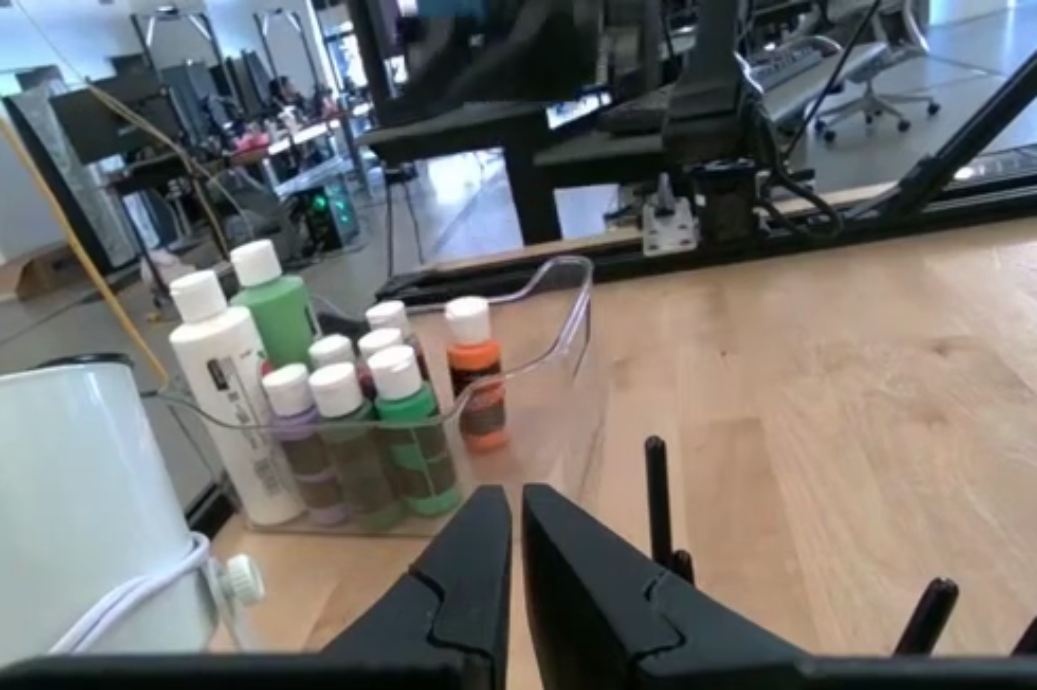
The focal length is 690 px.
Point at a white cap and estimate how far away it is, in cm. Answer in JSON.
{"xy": [392, 367], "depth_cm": 37.8}
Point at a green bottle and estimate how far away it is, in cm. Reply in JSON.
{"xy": [276, 297], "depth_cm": 42.7}
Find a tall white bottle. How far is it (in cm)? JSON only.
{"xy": [219, 348], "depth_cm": 39.4}
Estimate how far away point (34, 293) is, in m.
5.200
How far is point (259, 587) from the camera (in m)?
0.228
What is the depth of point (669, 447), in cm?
41.9
